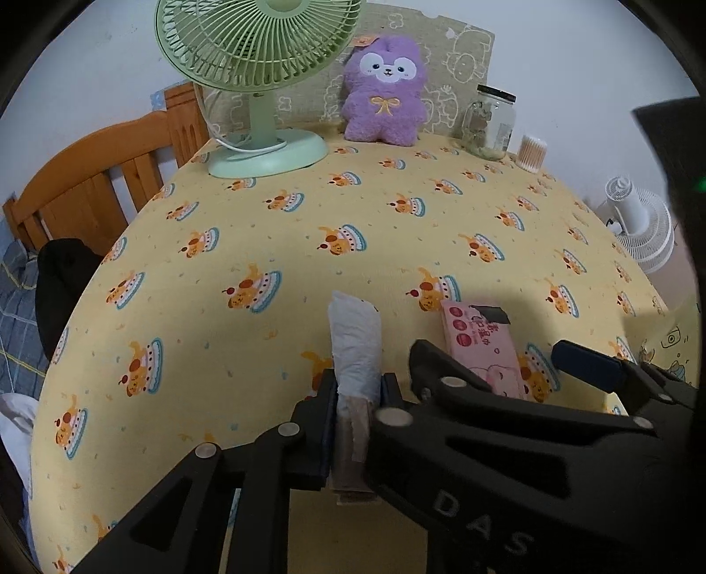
Check which of pixel x=225, y=130 and pixel x=137, y=415 is farther from the camera.
Answer: Pixel x=225, y=130
Compute the depth of pixel x=505, y=507 in camera coordinates.
Answer: 3.3 cm
Is pixel x=534, y=313 further back in the scene than pixel x=483, y=94?
Answer: No
Determine whether pixel x=215, y=363 or pixel x=181, y=475 is closer to the camera.
Answer: Pixel x=181, y=475
Calculate the distance from pixel x=483, y=94 to pixel x=534, y=313.
Answer: 41.2 cm
